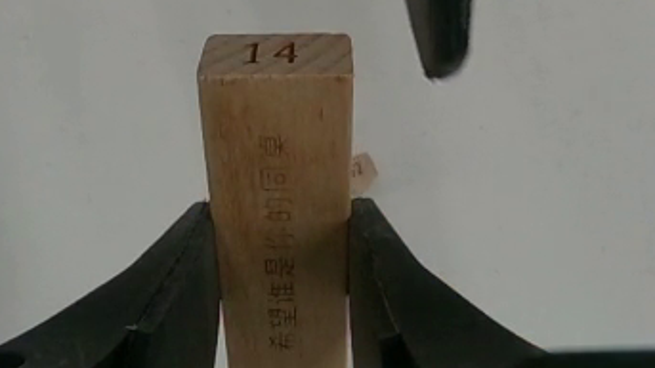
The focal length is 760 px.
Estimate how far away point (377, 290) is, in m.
0.097
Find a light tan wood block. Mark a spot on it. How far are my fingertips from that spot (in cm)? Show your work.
Where the fingertips would meet: at (286, 219), depth: about 14.9 cm
Light tan wood block: at (274, 88), depth: about 12.3 cm
Forward = object depth - fingertip depth = 12.3 - 14.9 = -2.6 cm
Right of the fingertips: about -0.1 cm
Down from the fingertips: about -2.5 cm
Total distance = sqrt(forward^2 + right^2 + down^2) = sqrt((-2.6)^2 + (-0.1)^2 + (-2.5)^2) = 3.6 cm
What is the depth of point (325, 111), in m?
0.125
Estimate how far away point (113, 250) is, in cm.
43.3
